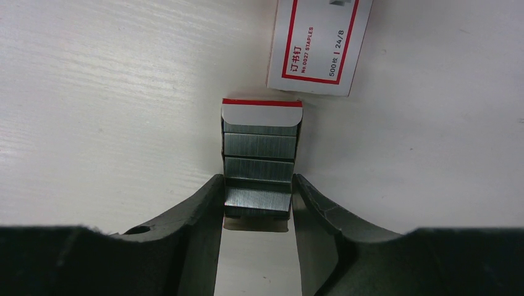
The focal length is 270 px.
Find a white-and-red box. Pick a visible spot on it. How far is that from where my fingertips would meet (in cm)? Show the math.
Where the fingertips would meet: at (257, 179), depth ≈ 15.0 cm
White-and-red box: at (319, 24), depth ≈ 11.0 cm
Forward = object depth - fingertip depth = 11.0 - 15.0 = -4.0 cm
Right of the fingertips ≈ 2.6 cm
Down from the fingertips ≈ -6.8 cm
Total distance = √(forward² + right² + down²) = √((-4.0)² + 2.6² + (-6.8)²) = 8.3 cm
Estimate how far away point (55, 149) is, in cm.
14.0
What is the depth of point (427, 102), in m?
0.140
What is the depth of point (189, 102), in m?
0.133
